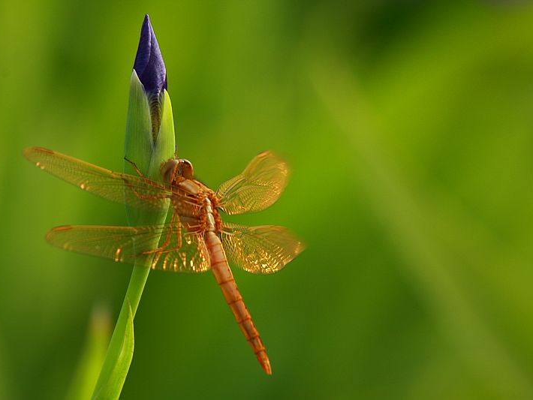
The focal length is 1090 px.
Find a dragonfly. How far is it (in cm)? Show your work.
Pixel: (184, 224)
Edges: (24, 154), (296, 255)
Span in pixels = √((296 − 24)² + (255 − 154)²) = 290 px
Real span ≈ 5.7 cm
Depth = focal length × real span ÷ span in pixels = 1090 × 5.7 ÷ 290 = 21.4 cm
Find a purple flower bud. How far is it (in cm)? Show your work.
Pixel: (150, 61)
Edges: (145, 16), (155, 94)
Span in pixels = √((155 − 145)² + (94 − 16)²) = 79 px
Real span ≈ 1.4 cm
Depth = focal length × real span ÷ span in pixels = 1090 × 1.4 ÷ 79 = 19.3 cm
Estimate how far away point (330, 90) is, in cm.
27.5
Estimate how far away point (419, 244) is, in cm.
25.3
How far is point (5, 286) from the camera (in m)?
0.274
